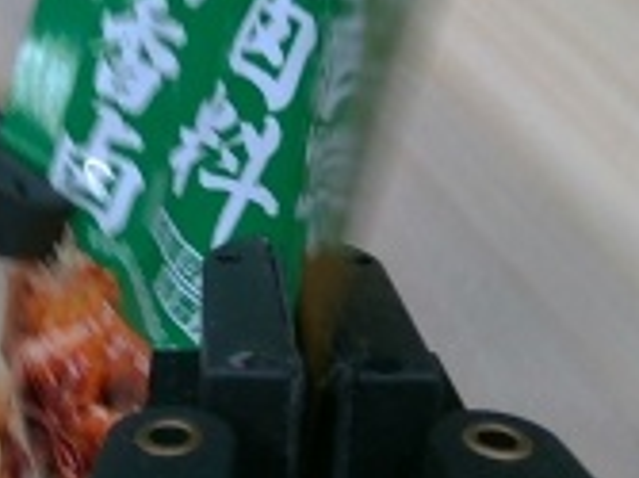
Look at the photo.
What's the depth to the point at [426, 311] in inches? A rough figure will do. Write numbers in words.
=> ten inches
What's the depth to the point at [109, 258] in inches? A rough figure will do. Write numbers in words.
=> seven inches
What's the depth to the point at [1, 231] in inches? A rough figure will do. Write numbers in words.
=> seven inches
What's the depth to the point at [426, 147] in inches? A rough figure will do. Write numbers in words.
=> twelve inches
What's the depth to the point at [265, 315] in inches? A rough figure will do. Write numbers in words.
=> three inches
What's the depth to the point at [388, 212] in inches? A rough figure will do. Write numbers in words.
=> eleven inches
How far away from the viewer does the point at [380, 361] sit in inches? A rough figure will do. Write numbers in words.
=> three inches
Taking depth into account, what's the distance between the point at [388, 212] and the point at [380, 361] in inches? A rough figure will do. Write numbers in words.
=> eight inches
